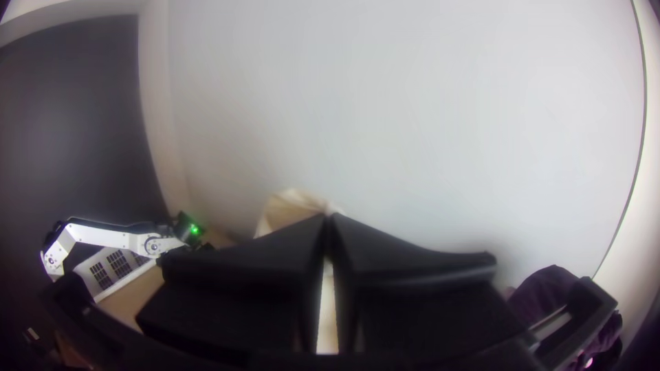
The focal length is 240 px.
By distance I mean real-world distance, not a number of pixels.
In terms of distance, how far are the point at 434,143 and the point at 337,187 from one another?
0.290 m

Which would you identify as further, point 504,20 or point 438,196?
point 438,196

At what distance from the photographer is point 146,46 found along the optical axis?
0.982 metres

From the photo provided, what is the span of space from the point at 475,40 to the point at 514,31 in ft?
0.338

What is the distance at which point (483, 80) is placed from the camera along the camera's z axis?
16.04 inches

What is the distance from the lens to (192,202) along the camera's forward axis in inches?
43.47

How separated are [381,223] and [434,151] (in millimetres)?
251

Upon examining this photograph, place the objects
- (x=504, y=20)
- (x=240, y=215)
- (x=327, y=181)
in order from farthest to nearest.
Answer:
1. (x=240, y=215)
2. (x=327, y=181)
3. (x=504, y=20)

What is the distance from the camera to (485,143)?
448 mm

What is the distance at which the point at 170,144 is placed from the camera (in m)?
1.057

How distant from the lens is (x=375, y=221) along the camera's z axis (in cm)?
63.8

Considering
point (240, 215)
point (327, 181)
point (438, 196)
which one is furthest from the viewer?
point (240, 215)

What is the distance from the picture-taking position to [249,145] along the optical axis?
75.6 cm

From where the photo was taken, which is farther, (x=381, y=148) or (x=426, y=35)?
(x=381, y=148)

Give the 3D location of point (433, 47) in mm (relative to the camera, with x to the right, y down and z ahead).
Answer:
(220, -237, 433)

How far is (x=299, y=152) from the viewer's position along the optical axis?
67.3 centimetres

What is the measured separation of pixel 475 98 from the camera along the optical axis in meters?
0.429

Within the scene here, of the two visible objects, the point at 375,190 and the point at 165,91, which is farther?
the point at 165,91

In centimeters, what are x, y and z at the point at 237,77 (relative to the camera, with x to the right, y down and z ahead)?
(-30.4, -26.0, 69.8)

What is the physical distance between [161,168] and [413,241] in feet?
4.696

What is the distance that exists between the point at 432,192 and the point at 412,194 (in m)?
0.050

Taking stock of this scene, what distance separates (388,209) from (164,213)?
1.684 m

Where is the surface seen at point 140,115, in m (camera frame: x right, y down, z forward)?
(-1.345, -0.301, 1.252)
